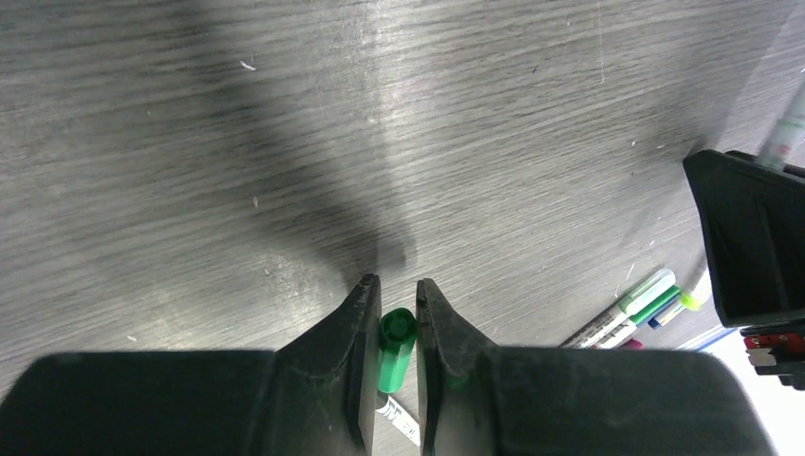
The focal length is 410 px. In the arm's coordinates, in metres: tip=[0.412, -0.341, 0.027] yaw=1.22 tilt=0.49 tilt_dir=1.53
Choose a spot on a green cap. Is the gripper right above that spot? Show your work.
Green cap: pixel (398, 323)
Going straight down, the gripper lands at: (389, 270)
Error right in the image ~ -0.008 m (measured in the arm's xy plane; from this camera angle, the point appears right of the landing spot)
Error up in the image ~ 0.002 m
Image right, in the arm's axes = (cos(yaw), sin(yaw)) = (cos(1.22), sin(1.22)) = (0.344, 0.939)
Image up, in the arm's axes = (-sin(yaw), cos(yaw)) = (-0.939, 0.344)
Move = error right * image right + error up * image up = -0.008 * (0.344, 0.939) + 0.002 * (-0.939, 0.344) = (-0.005, -0.007) m
New position = tip + move = (0.412, -0.341) + (-0.005, -0.007) = (0.407, -0.348) m
Length of the move = sqrt((-0.005)**2 + (-0.007)**2) = 0.009 m
Lined up (within 0.02 m)? 0.009 < 0.02, so yes
